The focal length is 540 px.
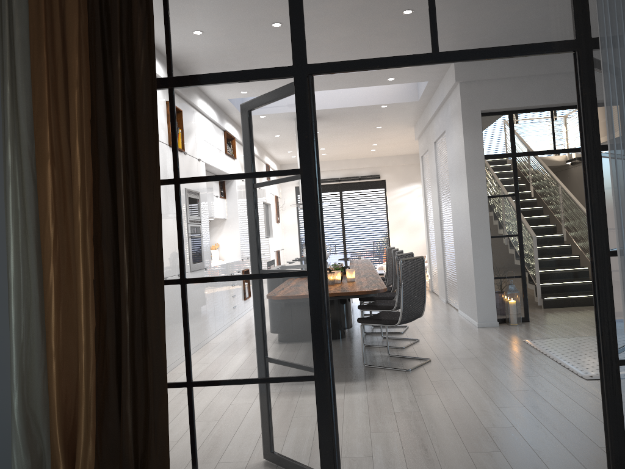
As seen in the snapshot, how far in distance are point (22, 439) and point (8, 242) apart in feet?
2.93

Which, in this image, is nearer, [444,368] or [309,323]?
[309,323]

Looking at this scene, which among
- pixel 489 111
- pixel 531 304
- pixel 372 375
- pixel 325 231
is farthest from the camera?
pixel 325 231

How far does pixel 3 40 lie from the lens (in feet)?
8.38

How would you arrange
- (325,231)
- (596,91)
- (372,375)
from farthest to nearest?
(325,231)
(372,375)
(596,91)

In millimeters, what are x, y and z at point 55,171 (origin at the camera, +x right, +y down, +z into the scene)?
(-1201, -229, 2527)

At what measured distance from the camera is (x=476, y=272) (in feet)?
22.1

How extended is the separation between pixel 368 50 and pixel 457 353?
368 centimetres

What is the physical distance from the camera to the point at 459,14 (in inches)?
106

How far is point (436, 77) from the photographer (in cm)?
751

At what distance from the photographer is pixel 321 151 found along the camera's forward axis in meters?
13.4

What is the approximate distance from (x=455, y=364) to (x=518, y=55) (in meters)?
3.21

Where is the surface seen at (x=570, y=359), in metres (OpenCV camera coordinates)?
(2.29, 1.24, 4.81)

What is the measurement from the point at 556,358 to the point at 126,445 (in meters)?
3.98

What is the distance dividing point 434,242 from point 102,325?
322 inches

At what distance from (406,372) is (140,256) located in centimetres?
316

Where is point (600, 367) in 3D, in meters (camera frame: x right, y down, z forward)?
(1.39, 0.71, 2.61)

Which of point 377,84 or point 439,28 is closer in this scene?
point 439,28

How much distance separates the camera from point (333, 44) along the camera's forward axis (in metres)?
2.73

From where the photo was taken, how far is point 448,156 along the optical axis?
787cm

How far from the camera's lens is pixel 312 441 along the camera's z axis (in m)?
2.70

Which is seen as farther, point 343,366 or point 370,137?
point 370,137

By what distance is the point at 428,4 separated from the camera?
2703 mm
